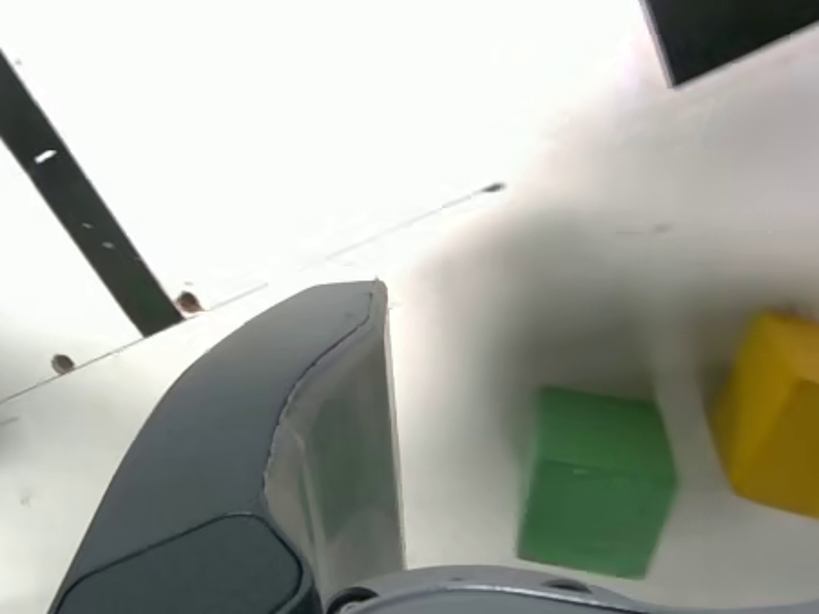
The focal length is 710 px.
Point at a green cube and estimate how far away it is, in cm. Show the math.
Position in the image: (604, 484)
Opposite edges: (588, 570), (614, 400)
Span in pixels = √((614 − 588)² + (570 − 400)²) = 172 px
True span ≈ 5.3 cm
Distance from the camera = focal length × true span ÷ span in pixels = 710 × 5.3 ÷ 172 = 21.9 cm
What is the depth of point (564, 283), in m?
0.214
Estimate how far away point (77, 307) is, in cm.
25.6
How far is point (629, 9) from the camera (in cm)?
17.6
